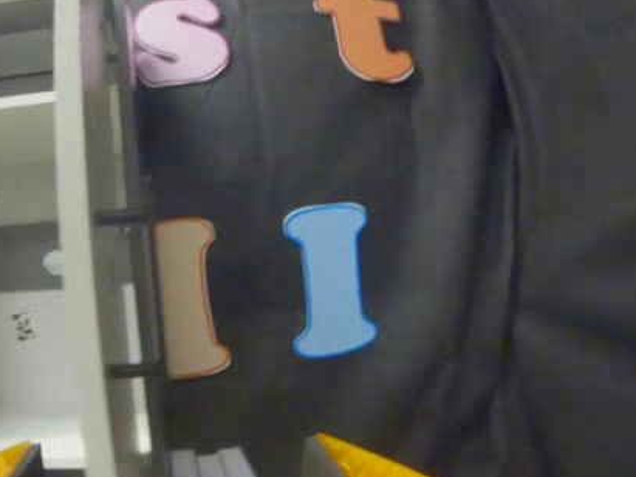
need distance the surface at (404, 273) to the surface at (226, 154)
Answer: About 42.3 cm.
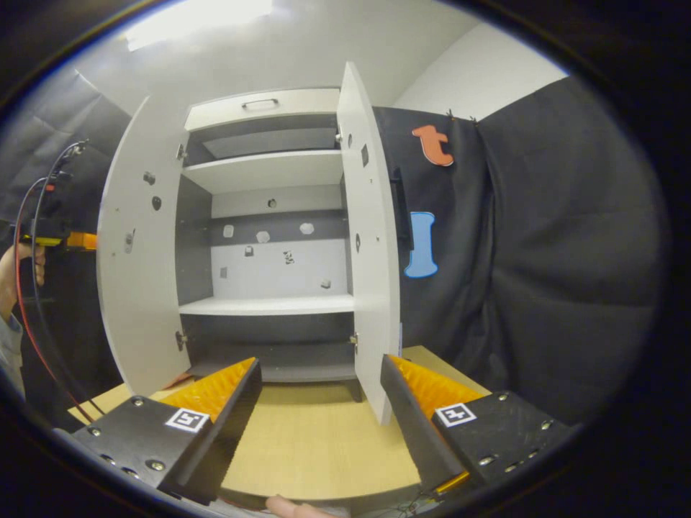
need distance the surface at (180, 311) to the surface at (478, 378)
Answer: About 148.8 cm.
